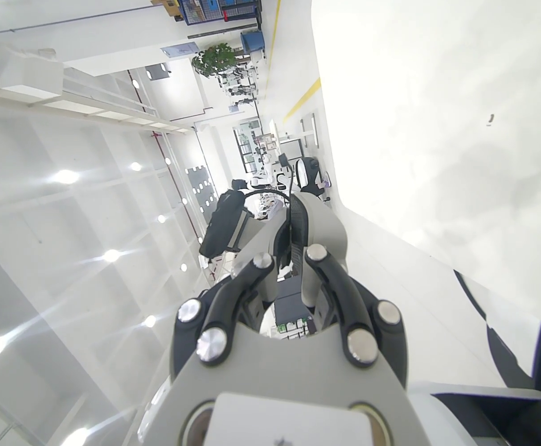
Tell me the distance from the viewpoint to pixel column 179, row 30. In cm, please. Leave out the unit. 354.6
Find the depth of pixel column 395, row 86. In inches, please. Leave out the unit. 11.0
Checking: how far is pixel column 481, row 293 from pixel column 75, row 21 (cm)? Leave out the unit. 639.2
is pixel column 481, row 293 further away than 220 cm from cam No
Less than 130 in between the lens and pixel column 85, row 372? No
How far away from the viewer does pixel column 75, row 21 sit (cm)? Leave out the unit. 344.0
